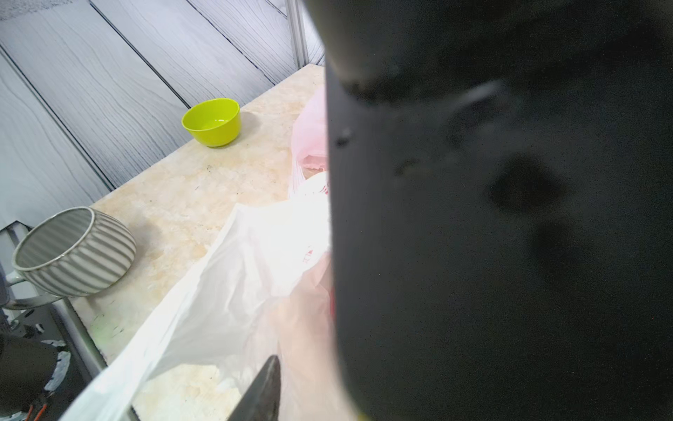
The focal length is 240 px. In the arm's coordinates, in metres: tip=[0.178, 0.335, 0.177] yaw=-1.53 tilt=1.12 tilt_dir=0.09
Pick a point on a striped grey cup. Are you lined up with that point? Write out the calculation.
Striped grey cup: at (72, 251)
Spot straight below the gripper: (352, 392)
Error right in the image ≈ -0.296 m
Error up in the image ≈ 0.115 m
Image right, in the arm's axes = (cos(yaw), sin(yaw)) = (cos(-1.53), sin(-1.53)) = (0.041, -0.999)
Image up, in the arm's axes = (-sin(yaw), cos(yaw)) = (0.999, 0.041)
Move = error right × image right + error up × image up = -0.296 × (0.041, -0.999) + 0.115 × (0.999, 0.041) = (0.103, 0.300) m
Target = tip + move = (0.178, 0.335) + (0.103, 0.300) = (0.281, 0.635) m
Distance to move = √(0.103² + 0.300²) = 0.317 m
Lined up (within 0.02 m)? 0.317 ≥ 0.02, so no
